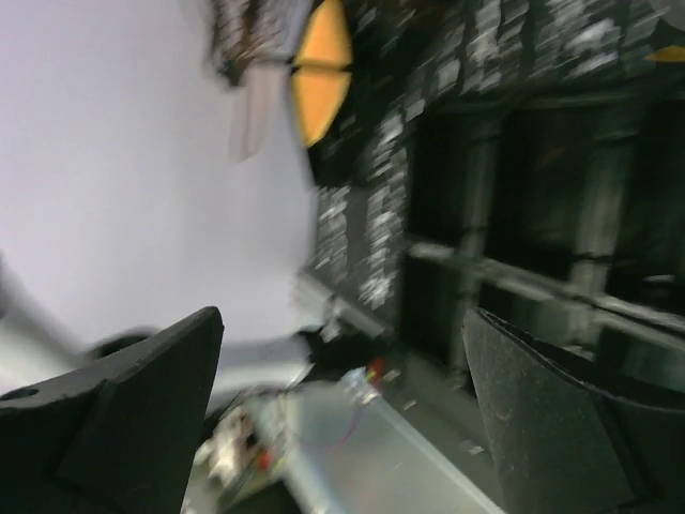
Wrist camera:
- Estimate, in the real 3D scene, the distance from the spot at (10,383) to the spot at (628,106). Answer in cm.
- 58.4 cm
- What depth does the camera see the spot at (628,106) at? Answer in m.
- 0.329 m
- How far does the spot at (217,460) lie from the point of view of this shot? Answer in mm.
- 1516 mm
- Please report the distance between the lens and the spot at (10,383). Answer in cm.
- 38.0 cm
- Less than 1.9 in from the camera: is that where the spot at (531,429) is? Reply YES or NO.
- NO
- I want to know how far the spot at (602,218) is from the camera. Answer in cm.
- 36.1 cm
